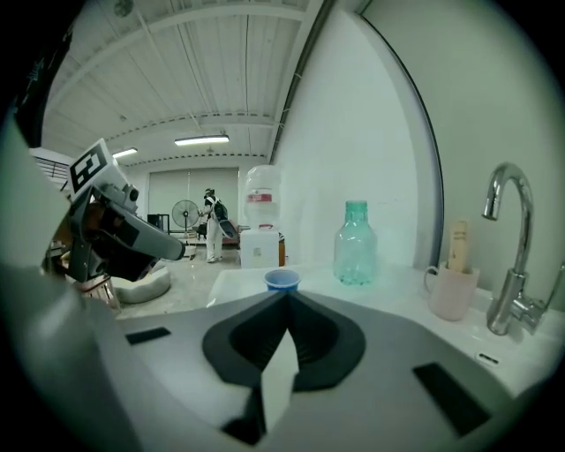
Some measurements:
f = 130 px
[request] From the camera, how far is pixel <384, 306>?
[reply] around 0.222 meters
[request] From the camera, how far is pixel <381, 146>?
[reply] around 0.370 meters
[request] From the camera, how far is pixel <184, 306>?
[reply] around 1.103 meters
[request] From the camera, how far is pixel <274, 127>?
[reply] around 2.306 meters
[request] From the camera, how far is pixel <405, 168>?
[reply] around 0.296 meters
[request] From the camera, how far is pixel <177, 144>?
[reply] around 2.149 meters
